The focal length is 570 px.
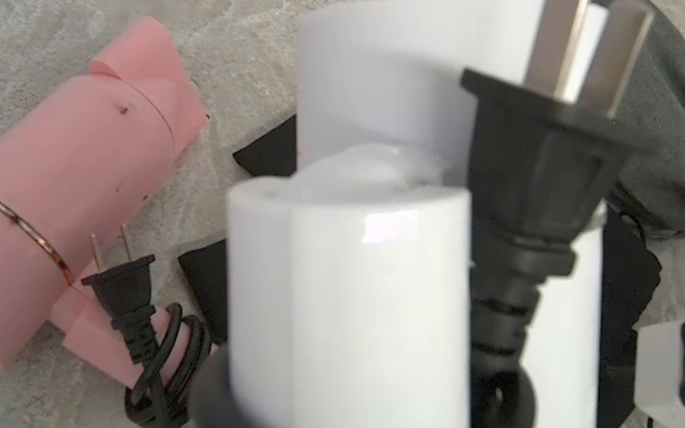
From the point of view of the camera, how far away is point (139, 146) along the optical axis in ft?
0.873

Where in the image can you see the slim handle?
(348, 320)

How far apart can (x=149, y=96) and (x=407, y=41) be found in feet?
0.738

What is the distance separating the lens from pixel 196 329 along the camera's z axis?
26.3cm

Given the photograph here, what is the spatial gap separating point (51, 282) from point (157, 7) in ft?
0.653

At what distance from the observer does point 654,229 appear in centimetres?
44.9

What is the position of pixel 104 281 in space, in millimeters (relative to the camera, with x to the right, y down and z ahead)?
(-95, 24, 237)

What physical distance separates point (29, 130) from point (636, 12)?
0.818 feet

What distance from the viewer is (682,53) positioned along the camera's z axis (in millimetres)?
447

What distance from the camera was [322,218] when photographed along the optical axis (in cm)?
6.3

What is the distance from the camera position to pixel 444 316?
0.068 metres

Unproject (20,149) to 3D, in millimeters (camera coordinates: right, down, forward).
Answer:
(-135, -27, 241)

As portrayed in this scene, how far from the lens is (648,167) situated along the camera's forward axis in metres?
0.423

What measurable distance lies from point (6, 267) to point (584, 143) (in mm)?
225

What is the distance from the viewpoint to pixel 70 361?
27.9cm
